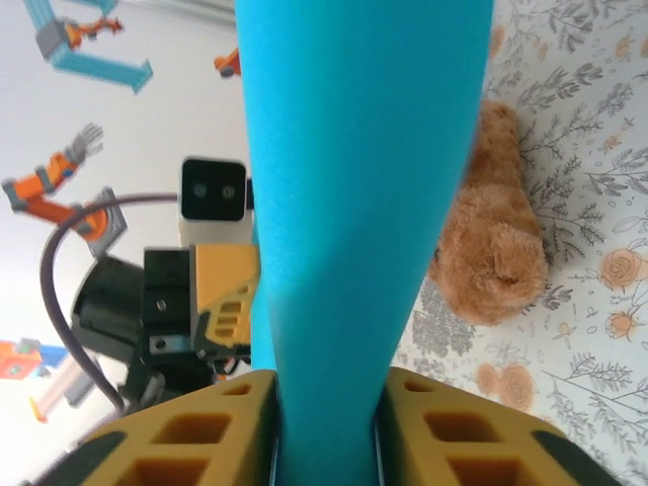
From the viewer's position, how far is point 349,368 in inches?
2.65

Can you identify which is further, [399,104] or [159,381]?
[159,381]

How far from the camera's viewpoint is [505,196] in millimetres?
340

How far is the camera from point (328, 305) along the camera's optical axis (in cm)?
6.3

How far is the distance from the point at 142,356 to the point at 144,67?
2.054 ft

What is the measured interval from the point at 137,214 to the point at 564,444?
2.365 ft

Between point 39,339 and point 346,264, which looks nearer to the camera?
point 346,264

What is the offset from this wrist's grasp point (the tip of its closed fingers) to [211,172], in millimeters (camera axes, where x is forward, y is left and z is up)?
(164, 74, 79)

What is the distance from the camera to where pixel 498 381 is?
37.9cm

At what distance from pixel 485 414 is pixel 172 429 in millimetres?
54

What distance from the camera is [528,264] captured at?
288 millimetres

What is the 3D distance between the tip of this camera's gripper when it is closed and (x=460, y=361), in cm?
39.8

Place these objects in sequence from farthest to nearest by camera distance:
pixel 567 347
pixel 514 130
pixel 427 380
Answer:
pixel 514 130, pixel 567 347, pixel 427 380

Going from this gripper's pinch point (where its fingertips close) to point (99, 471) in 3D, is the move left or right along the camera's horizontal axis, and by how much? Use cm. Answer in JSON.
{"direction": "left", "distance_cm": 3.2}

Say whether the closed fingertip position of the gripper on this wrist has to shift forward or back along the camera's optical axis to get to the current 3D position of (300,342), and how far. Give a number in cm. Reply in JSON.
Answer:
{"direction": "back", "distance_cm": 2.7}

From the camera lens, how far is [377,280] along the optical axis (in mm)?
62

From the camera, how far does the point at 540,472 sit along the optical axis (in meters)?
0.05

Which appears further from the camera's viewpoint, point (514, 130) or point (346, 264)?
point (514, 130)

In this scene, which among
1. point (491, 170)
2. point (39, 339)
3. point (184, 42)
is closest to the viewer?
point (491, 170)

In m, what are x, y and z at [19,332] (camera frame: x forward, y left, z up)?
(0.645, 0.499, -0.148)

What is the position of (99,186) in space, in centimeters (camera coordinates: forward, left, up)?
(67.5, 38.3, 9.4)

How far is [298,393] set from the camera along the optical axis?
7.0 centimetres

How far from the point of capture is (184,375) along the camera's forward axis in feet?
1.02

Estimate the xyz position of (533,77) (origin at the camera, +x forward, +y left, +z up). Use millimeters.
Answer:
(404, -213, 168)

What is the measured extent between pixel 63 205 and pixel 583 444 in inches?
29.78

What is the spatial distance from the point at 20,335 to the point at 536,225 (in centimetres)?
76.2

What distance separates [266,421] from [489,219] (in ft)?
0.94
